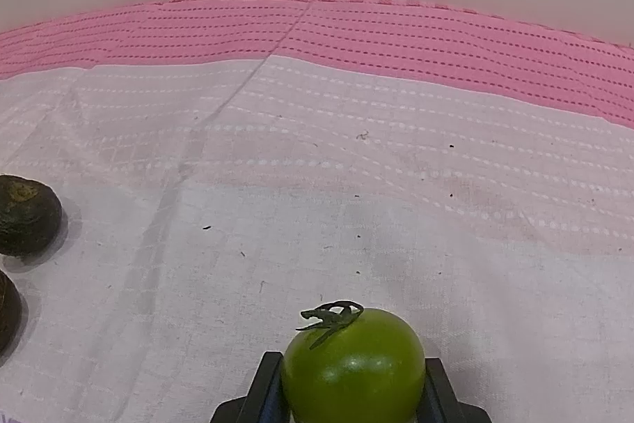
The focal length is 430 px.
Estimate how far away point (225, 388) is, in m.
0.121
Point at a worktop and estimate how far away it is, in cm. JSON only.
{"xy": [488, 218], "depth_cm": 17.3}
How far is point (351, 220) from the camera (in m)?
0.166
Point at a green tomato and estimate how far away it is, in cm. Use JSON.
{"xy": [353, 387], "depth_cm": 9.6}
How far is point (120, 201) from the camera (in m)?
0.170
